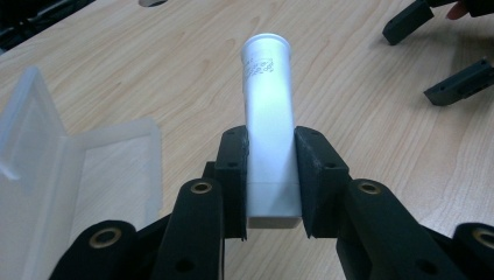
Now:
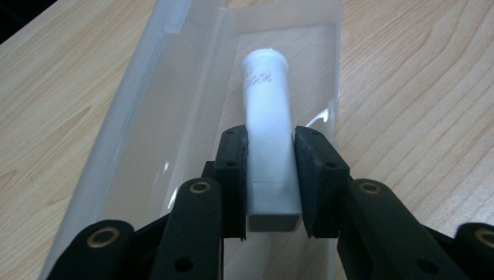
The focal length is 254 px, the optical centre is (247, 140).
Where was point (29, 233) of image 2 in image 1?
out of view
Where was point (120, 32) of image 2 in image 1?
out of view
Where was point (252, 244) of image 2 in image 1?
out of view
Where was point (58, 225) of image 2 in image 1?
out of view
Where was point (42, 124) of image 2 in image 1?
out of view
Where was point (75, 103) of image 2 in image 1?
out of view
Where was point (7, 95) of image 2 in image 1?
out of view
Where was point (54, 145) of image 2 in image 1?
out of view
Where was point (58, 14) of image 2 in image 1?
out of view
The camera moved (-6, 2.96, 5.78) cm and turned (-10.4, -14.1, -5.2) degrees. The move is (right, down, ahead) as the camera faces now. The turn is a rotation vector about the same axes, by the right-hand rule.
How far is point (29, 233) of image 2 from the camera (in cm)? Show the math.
Match in image 1: out of view, so can't triangulate
Depth ~ 16.4 cm
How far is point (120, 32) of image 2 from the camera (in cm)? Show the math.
Match in image 1: out of view, so can't triangulate
Depth ~ 23.1 cm
